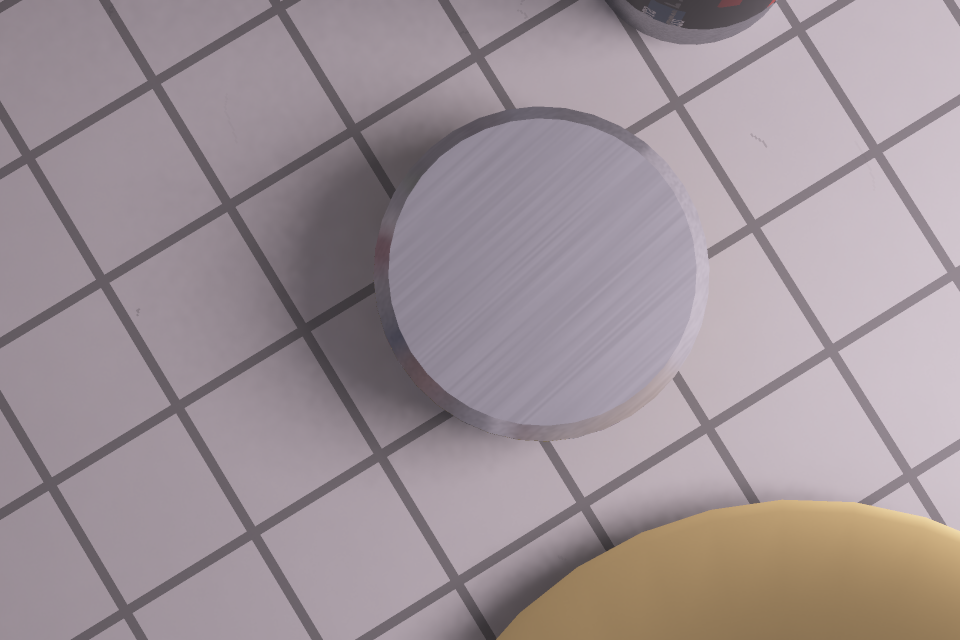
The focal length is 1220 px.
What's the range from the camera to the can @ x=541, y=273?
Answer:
Looks like 12.0 inches.
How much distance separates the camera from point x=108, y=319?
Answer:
About 13.3 inches from the camera.
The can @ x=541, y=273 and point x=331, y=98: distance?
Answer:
Roughly 3.3 inches.
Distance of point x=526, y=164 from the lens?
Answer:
Close to 12.0 inches.
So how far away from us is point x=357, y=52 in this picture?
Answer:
Roughly 13.5 inches from the viewpoint.
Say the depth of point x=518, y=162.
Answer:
It's roughly 12.0 inches from the lens.
